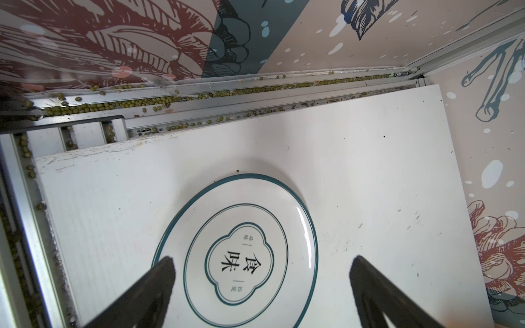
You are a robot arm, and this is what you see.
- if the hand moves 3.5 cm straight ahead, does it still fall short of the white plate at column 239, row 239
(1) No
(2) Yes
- 2
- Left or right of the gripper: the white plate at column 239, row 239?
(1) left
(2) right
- 1
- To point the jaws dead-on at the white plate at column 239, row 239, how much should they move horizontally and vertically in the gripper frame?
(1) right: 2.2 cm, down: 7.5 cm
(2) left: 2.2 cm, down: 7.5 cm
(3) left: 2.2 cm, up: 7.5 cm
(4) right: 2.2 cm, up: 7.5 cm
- 2
